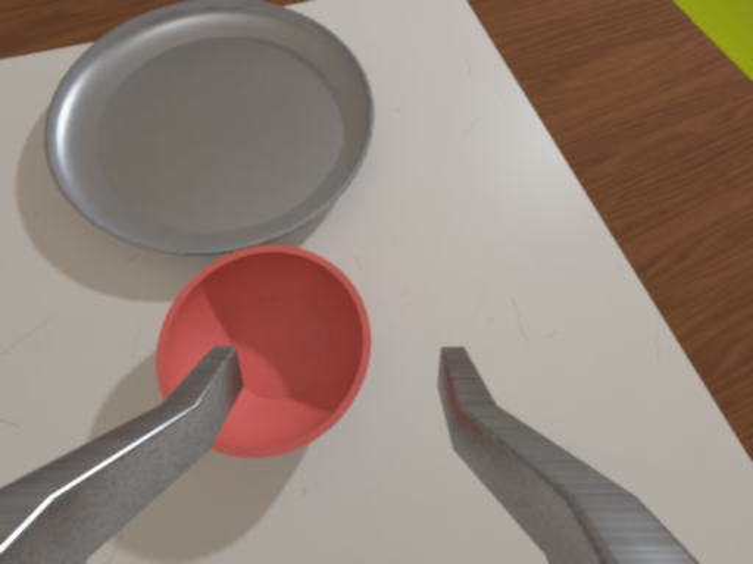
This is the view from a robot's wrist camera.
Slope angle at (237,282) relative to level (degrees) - 55°
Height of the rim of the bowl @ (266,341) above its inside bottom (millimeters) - 24 millimetres
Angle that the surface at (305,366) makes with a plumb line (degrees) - 90°
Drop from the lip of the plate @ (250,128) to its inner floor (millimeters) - 12 millimetres
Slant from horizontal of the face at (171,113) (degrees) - 0°
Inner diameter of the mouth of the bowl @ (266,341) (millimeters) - 79 millimetres
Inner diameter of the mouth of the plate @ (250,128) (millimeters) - 172 millimetres
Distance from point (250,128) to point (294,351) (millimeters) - 134 millimetres
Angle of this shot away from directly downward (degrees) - 18°
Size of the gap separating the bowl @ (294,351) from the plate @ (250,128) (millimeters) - 9 millimetres
